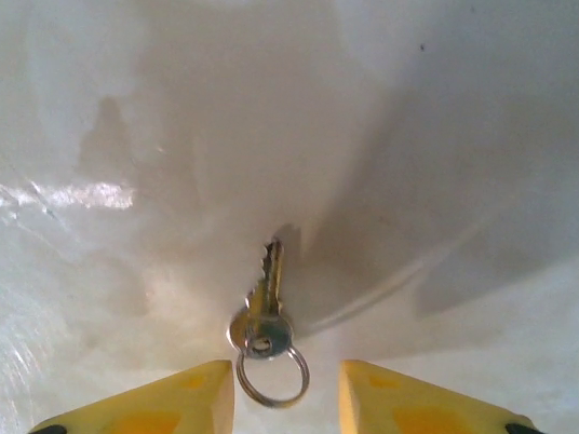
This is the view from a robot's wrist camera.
How far apart are the spot at (142, 59) and the spot at (307, 353) in real space, point to point? -> 6.9 cm
How far apart are the spot at (177, 23) and the spot at (61, 60) in real space, point to point? -> 1.9 cm
How far apart are the spot at (192, 95) and the spot at (250, 64) in real space, point to point? -> 1.0 cm
Estimate how far from the lens the spot at (61, 60) is. -> 6.3 cm
Find the difference in distance from the camera, the spot at (307, 353) versus the spot at (250, 64). -> 3.1 cm
From the camera, how far is the spot at (177, 23)? -> 6.2 cm
Can you tell how far the spot at (142, 59) is from the camera? -> 6.4 cm
